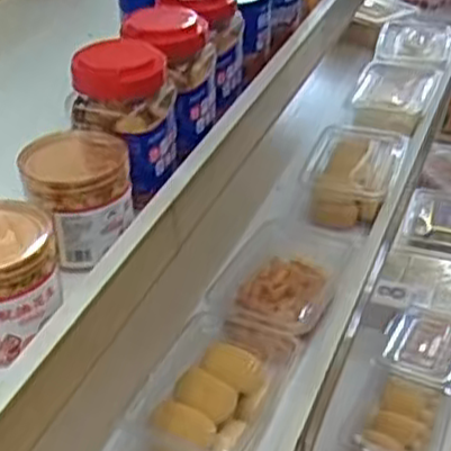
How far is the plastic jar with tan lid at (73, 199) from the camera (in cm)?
75.7
